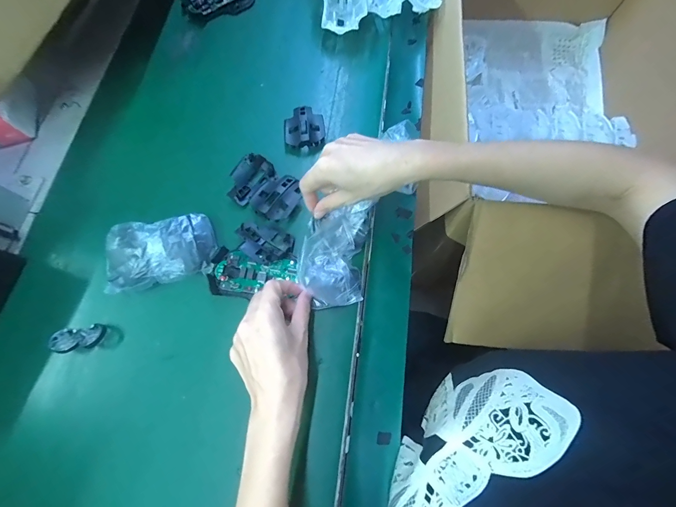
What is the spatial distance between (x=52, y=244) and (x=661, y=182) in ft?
2.067

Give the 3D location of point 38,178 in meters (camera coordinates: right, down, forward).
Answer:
(-0.371, -0.093, 0.390)

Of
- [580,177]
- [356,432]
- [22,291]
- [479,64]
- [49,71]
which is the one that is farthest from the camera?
[479,64]

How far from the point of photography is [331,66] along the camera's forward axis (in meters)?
0.466

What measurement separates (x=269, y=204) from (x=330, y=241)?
8.6cm

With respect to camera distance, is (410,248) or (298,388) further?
(410,248)

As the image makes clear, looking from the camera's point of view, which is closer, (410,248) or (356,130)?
(410,248)

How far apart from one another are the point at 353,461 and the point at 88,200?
0.461 metres

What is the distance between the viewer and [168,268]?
13.69 inches

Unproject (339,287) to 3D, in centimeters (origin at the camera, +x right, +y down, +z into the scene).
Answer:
(0.1, 3.7, 34.3)

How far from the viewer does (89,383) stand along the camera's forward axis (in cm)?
32.9

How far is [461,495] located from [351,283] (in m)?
0.203

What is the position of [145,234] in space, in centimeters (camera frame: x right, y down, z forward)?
(-21.1, -2.1, 34.7)

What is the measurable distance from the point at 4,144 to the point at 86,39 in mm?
191

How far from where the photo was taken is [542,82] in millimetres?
645

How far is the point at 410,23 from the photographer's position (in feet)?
1.569

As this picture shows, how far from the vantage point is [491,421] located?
0.725 ft

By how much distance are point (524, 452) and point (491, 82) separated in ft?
2.225

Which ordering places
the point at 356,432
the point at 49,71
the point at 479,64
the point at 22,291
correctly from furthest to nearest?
the point at 479,64, the point at 49,71, the point at 22,291, the point at 356,432

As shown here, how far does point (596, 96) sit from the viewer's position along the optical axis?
63.7 cm

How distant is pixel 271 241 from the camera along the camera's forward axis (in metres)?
0.379

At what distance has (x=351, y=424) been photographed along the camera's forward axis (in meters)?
0.324

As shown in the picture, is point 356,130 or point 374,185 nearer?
point 374,185
